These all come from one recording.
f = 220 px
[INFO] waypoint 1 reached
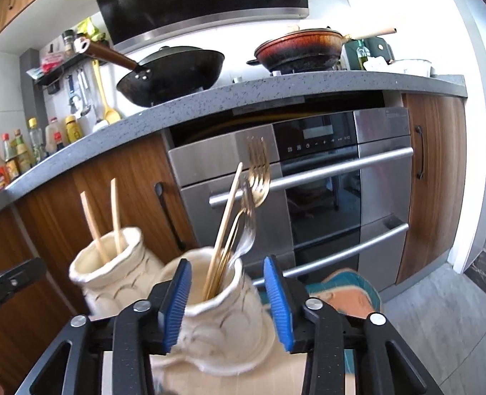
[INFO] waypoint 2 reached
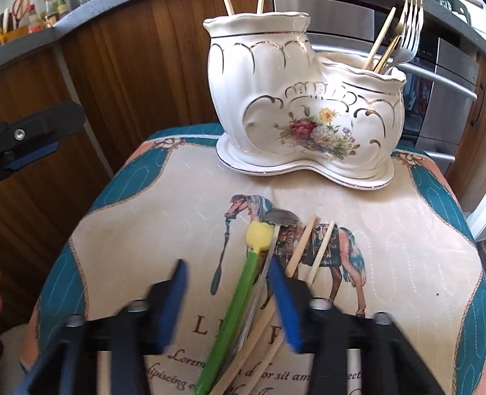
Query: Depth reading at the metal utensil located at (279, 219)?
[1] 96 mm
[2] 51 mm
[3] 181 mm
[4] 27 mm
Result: [3]
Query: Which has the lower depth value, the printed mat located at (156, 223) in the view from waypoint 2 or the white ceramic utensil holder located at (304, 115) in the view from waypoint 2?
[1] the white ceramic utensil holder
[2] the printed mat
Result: [1]
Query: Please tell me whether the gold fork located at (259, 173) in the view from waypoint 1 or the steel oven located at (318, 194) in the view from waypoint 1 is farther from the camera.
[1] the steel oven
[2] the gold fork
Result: [1]
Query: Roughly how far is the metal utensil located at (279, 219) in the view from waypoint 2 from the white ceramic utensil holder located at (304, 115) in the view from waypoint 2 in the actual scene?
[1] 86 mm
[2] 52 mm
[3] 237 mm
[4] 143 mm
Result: [1]
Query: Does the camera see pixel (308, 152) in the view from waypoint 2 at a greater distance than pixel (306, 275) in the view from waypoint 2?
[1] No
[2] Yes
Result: [2]
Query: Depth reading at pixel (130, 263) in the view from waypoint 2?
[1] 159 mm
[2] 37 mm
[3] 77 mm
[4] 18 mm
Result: [1]
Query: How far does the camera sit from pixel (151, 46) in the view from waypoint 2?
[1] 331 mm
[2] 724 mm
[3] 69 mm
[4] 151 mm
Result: [1]
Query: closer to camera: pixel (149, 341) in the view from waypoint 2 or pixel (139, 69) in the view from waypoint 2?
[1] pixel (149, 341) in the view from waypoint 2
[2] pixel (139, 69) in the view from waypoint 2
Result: [1]
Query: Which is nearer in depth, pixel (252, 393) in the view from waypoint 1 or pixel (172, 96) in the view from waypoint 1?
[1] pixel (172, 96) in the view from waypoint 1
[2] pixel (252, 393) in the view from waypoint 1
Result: [2]
